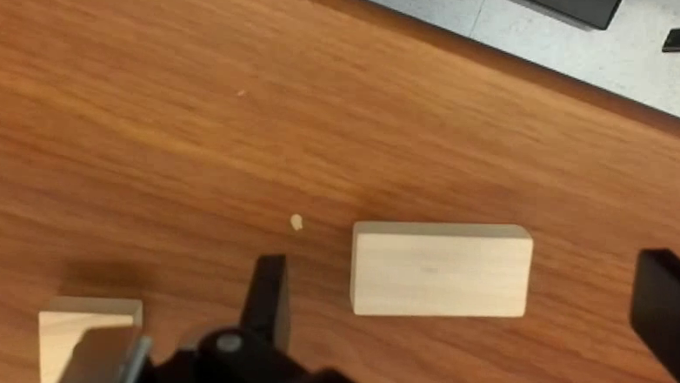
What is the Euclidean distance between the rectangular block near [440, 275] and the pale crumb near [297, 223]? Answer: 54 millimetres
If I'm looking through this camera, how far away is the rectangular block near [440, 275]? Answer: 199 millimetres
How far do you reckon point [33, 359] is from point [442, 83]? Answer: 171 millimetres
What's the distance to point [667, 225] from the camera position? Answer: 230 millimetres
